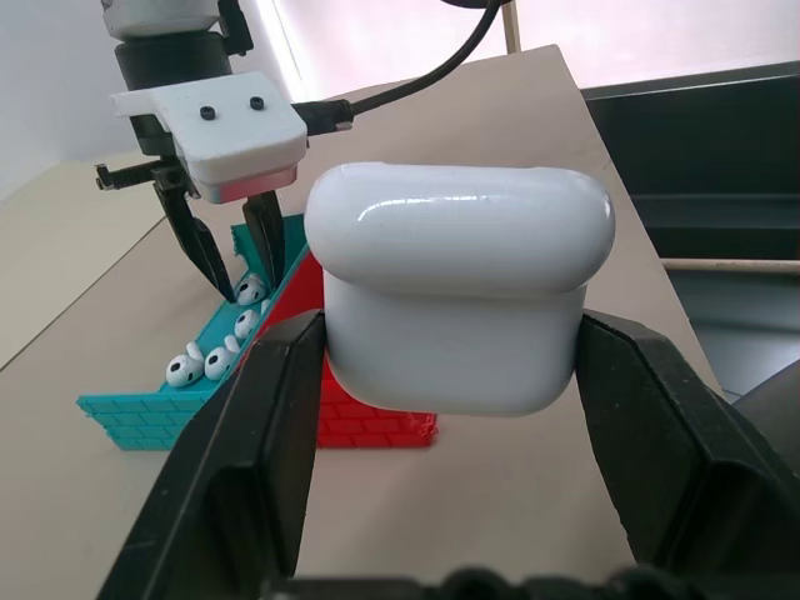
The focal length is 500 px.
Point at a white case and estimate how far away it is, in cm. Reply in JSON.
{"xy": [456, 301], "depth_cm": 8.9}
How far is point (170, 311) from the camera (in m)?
0.307
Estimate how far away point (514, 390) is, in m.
0.093
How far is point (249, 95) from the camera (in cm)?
18.6
